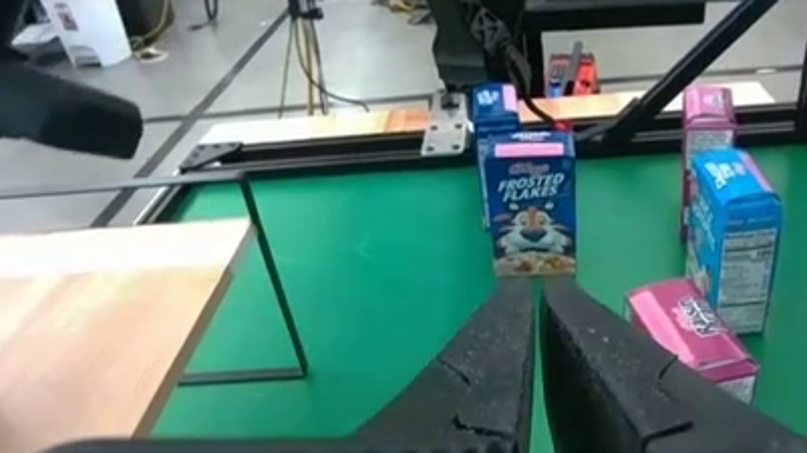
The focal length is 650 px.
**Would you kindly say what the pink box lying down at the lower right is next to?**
It is next to a light blue box that is standing upright.

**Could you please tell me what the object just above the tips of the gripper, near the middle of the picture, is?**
It is a small blue box of Frosted Flakes cereal.

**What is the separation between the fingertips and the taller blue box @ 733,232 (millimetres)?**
About 362 mm from the taller blue box @ 733,232.

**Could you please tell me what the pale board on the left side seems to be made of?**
It seems to be made of wood.

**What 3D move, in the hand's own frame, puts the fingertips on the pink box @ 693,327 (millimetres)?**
Looks like 99 mm right, 123 mm down and 190 mm forward.

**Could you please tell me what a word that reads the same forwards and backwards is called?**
It is called a palindrome.

